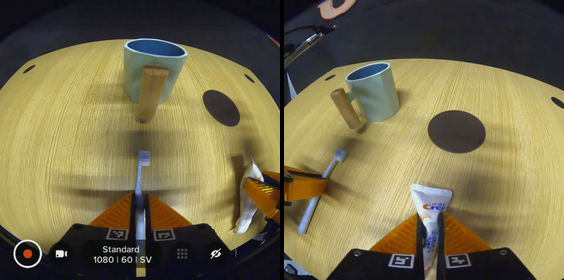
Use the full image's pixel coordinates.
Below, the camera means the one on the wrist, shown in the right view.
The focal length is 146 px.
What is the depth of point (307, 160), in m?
0.183
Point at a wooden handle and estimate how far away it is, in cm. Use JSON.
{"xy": [345, 108], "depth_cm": 15.6}
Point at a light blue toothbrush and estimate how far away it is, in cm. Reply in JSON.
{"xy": [334, 161], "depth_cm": 17.8}
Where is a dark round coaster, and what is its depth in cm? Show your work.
Position in the image: (457, 131)
Endpoints: (427, 131), (486, 131)
Span in pixels = 486 − 427 = 59 px
Real span ≈ 8.2 cm
Depth = focal length × real span / span in pixels = 146 × 8.2 / 59 = 20.3 cm
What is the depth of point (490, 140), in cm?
18.7
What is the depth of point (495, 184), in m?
0.154
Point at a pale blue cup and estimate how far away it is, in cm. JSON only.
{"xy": [374, 97], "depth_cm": 17.5}
